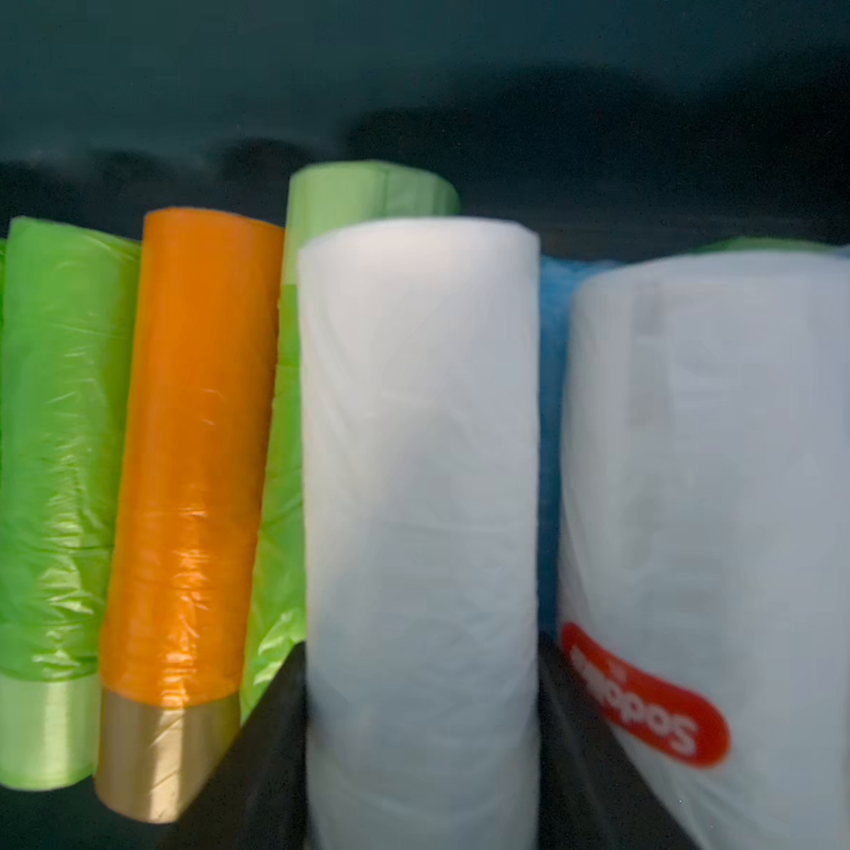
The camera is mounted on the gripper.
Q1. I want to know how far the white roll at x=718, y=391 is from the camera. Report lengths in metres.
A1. 0.064m

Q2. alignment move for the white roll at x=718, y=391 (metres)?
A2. right 0.038m, up 0.061m

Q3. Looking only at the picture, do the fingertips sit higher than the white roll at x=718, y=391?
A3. no

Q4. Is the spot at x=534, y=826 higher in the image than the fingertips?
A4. no

